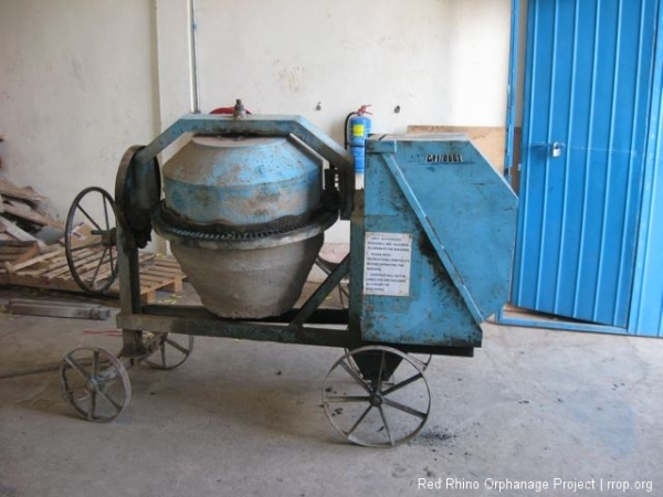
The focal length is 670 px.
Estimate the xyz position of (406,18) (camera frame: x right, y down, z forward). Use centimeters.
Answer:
(56, -174, 505)

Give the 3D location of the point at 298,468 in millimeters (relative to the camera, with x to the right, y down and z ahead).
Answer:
(-152, 1027, 3121)

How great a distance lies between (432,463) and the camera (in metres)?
3.16

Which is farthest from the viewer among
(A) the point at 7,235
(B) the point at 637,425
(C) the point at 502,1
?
(A) the point at 7,235

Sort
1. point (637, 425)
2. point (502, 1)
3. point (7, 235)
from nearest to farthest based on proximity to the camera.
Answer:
1. point (637, 425)
2. point (502, 1)
3. point (7, 235)

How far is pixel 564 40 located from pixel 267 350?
2.82 m

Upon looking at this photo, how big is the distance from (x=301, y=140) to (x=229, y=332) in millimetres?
1059

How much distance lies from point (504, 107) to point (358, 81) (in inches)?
45.1

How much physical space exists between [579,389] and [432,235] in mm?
1551

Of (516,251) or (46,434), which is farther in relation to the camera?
(516,251)

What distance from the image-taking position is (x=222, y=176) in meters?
3.12

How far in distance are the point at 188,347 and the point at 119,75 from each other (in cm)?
282

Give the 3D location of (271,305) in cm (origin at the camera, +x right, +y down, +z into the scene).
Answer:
(-31, 30, 349)

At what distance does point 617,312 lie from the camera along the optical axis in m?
4.60

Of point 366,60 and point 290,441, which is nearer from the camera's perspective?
point 290,441

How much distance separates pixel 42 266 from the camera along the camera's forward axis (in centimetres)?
552

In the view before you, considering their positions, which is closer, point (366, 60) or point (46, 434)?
point (46, 434)

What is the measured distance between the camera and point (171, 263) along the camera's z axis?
575 centimetres

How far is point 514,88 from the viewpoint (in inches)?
180

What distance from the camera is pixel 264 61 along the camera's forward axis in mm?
5422

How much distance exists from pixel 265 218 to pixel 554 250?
2404mm

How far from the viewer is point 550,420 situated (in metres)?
3.53

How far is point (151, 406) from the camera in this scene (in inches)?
145
